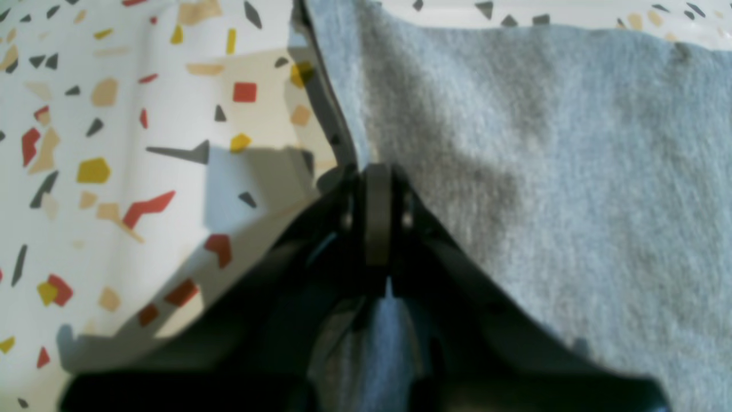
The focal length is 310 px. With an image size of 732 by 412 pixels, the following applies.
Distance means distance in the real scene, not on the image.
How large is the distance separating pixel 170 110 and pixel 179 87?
0.036ft

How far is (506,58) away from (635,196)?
0.074m

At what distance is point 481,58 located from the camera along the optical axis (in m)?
0.128

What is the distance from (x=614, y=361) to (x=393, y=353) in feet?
0.244

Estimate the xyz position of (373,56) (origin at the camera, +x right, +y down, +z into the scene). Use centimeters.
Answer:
(0.1, -6.0, 12.2)

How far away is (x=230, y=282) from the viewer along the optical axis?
0.111 m

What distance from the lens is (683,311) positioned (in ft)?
0.348

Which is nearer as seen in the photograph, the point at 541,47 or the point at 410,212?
the point at 410,212

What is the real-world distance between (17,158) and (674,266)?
259 millimetres

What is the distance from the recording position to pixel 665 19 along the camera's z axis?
13.3 cm

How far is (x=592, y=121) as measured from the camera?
123 mm

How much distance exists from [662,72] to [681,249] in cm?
7.3

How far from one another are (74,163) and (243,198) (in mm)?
72

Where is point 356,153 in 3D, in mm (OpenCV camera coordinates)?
(-6, -21, 115)

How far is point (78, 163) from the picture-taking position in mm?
123

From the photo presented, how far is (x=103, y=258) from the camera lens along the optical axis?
0.375 feet

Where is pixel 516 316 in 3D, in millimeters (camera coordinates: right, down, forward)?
(29, 21, 61)

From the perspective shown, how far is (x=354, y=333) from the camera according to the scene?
101 mm

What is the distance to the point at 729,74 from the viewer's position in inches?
4.92
